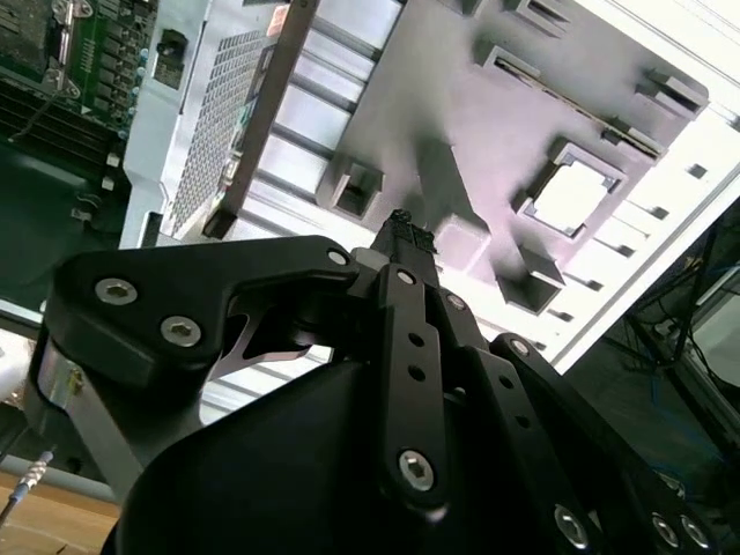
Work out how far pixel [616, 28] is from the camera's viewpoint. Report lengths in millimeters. It's about 299 millimeters away.
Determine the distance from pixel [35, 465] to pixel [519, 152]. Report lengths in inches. 24.1 inches
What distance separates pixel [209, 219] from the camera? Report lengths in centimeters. Estimated at 34.5 centimeters.
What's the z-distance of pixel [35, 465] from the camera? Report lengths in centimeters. 52.0 centimeters.
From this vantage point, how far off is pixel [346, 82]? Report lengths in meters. Depth: 0.329 meters.
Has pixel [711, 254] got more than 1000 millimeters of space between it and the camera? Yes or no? Yes
